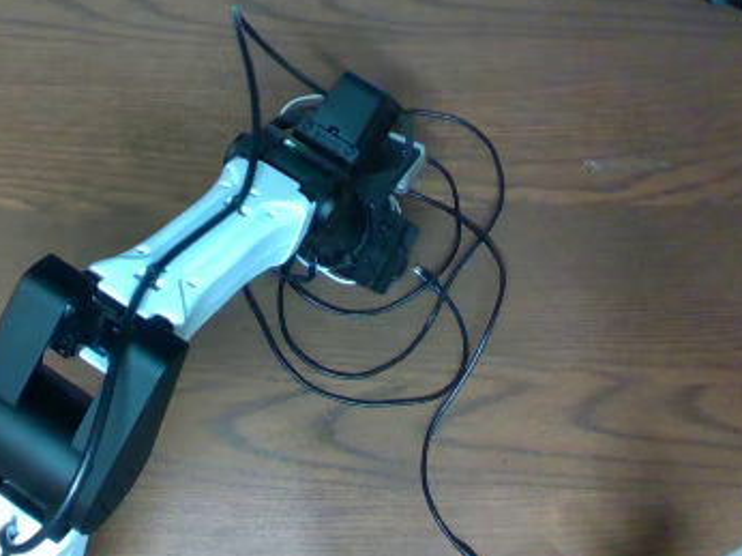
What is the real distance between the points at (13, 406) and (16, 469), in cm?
3.3
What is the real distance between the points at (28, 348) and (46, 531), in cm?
10.3
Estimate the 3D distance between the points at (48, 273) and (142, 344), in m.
0.063
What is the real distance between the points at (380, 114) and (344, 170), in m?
0.090
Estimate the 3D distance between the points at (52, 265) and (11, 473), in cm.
11.0
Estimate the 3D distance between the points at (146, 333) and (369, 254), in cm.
35.2
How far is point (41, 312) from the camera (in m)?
0.490
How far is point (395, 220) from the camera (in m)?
0.801
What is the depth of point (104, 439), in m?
0.486
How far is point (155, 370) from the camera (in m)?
0.475
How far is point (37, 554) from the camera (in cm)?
55.8
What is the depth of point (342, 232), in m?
0.760
